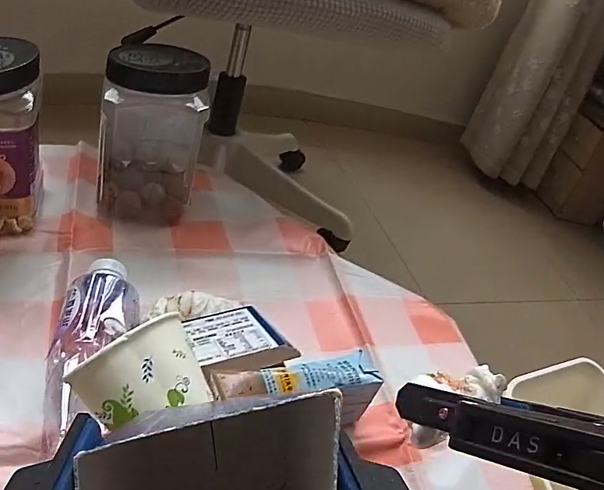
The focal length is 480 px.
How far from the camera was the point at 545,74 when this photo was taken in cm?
127.4

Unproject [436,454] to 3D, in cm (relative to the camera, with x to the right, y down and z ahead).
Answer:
(11.4, 16.2, 35.0)

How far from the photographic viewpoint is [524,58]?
1298 millimetres

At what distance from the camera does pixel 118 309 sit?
0.312 metres

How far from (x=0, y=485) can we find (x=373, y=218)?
3.251 feet

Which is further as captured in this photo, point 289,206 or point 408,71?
point 408,71

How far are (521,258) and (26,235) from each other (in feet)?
4.001

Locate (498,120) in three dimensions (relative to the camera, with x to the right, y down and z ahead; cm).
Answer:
(63.9, -40.6, 141.9)

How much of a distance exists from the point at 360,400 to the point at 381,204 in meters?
0.904

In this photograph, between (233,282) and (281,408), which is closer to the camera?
(281,408)

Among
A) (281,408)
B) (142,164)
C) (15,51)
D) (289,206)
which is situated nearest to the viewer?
(281,408)

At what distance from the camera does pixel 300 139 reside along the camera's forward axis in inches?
52.87

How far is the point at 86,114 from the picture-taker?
3.736ft

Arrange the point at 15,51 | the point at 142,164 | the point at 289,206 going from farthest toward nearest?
the point at 289,206 → the point at 142,164 → the point at 15,51

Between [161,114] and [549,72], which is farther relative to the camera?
[549,72]

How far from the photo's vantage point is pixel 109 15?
1.062 m

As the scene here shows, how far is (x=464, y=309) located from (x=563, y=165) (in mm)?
937

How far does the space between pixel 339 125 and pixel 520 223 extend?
65.3cm

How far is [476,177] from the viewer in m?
1.570

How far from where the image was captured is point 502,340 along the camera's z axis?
941mm

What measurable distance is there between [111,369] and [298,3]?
16.65 inches

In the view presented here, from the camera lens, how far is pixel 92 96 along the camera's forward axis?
46.60 inches

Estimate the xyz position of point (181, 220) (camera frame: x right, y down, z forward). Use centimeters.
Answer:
(-12.0, -2.6, 47.1)
